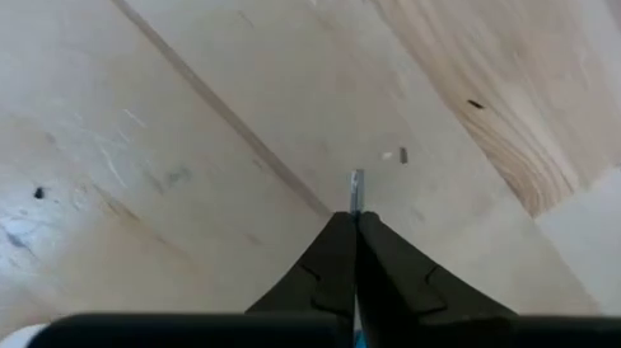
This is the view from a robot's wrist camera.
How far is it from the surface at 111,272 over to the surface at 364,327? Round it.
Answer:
approximately 8 cm
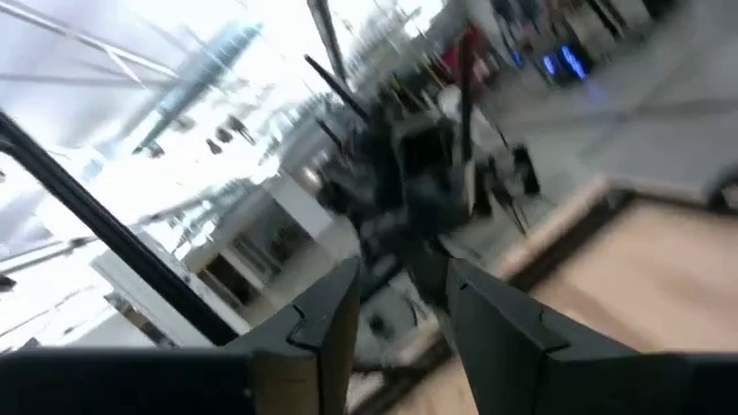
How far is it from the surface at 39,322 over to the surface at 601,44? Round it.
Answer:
approximately 731 cm
